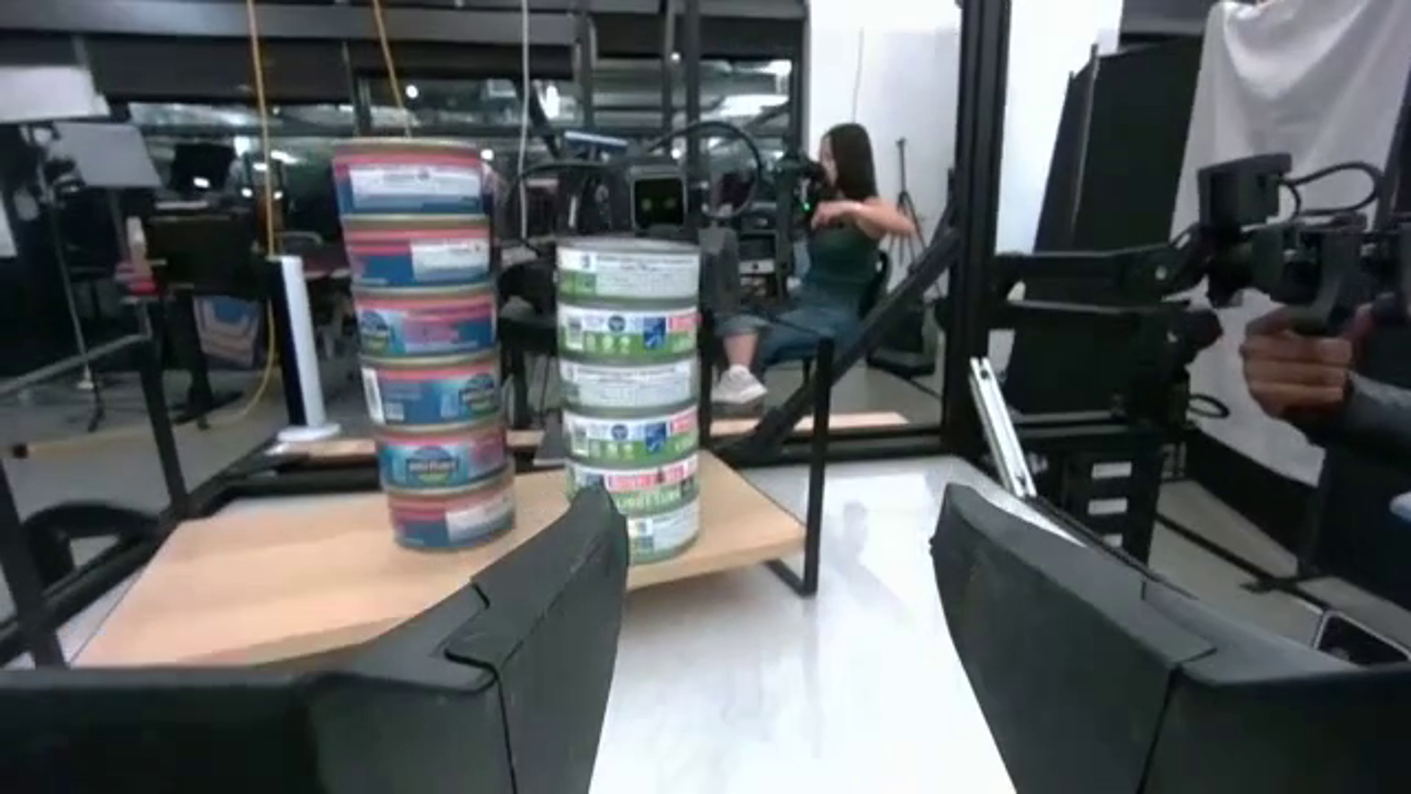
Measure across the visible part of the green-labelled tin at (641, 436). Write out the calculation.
Real size ~ 7.9 cm
Edge pixels: (568, 439), (698, 434)
Size in pixels = sqrt((698 - 568)**2 + (439 - 434)**2) = 130 px
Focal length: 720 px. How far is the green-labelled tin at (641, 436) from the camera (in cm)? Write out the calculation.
Distance = focal length * real size / size in pixels = 720 * 7.9 / 130 = 43.8 cm
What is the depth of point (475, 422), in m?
0.44
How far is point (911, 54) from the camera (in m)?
3.26
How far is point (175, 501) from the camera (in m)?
0.53
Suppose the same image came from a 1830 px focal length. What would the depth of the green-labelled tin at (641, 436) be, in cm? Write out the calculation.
Distance = focal length * real size / size in pixels = 1830 * 7.9 / 130 = 111.2 cm
